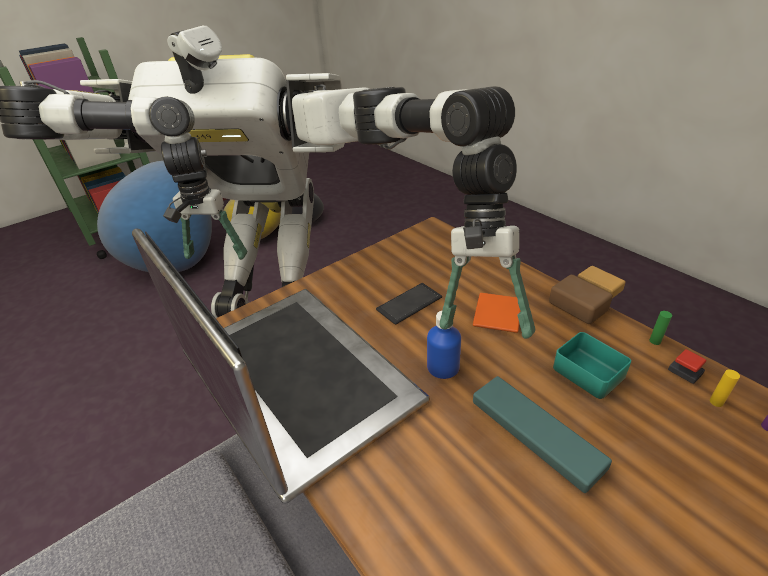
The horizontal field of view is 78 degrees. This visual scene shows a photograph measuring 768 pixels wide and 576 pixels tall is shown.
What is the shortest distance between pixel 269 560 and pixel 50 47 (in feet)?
9.263

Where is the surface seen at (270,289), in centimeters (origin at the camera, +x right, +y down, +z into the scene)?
(-60.4, 0.8, 251.7)

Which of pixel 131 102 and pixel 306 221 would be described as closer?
pixel 131 102

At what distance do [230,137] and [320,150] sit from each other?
24.4cm

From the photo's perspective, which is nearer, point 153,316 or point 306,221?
point 306,221

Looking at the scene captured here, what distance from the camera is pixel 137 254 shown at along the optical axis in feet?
7.827

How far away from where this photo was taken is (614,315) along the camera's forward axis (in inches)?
41.86

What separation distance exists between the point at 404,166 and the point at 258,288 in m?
1.706

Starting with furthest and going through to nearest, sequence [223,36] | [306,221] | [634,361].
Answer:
[223,36] > [306,221] > [634,361]

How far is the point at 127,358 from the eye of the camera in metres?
2.163

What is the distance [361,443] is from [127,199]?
207.1 centimetres

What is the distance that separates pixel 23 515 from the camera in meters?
1.592

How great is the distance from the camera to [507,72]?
2750 millimetres

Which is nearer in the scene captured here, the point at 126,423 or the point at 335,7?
the point at 126,423

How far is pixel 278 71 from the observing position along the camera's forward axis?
3.977 feet

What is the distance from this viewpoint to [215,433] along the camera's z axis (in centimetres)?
181.0

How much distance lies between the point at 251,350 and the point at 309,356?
130 millimetres

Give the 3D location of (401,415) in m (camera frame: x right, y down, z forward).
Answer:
(0.032, 0.232, 0.861)

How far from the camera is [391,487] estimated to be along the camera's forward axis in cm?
77.0

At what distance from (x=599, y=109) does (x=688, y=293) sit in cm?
101.8

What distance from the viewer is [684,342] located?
2.044 m

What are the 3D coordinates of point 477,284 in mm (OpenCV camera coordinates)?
(233, -9, 1181)

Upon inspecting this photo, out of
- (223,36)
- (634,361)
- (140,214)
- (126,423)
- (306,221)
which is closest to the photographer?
(634,361)
